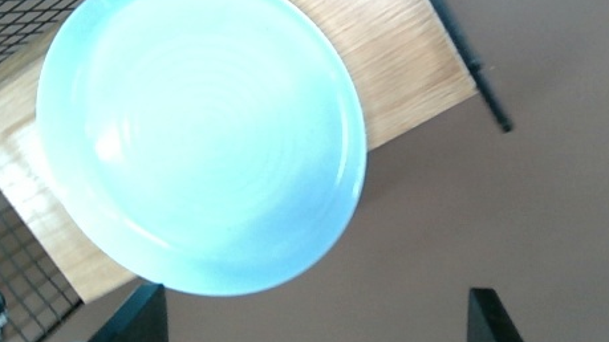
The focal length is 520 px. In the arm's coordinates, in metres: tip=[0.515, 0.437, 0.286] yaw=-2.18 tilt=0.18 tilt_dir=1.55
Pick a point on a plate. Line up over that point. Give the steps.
Plate: pixel (201, 122)
Going straight down, the gripper lands at: (391, 111)
Offset right in the image ≈ -0.096 m
Offset up in the image ≈ 0.027 m (as if seen from straight overhead; perspective puts the point's pixel below the landing spot)
Image right, in the arm's axes = (cos(yaw), sin(yaw)) = (cos(-2.18), sin(-2.18)) = (-0.572, -0.820)
Image up, in the arm's axes = (-sin(yaw), cos(yaw)) = (0.820, -0.572)
Move = offset right * image right + offset up * image up = -0.096 * (-0.572, -0.820) + 0.027 * (0.820, -0.572) = (0.077, 0.063) m
Goal = tip + move = (0.515, 0.437) + (0.077, 0.063) = (0.592, 0.500) m
Distance to move = sqrt(0.077^2 + 0.063^2) = 0.099 m
Lined up already (within 0.02 m)? 0.099 >= 0.02, so no
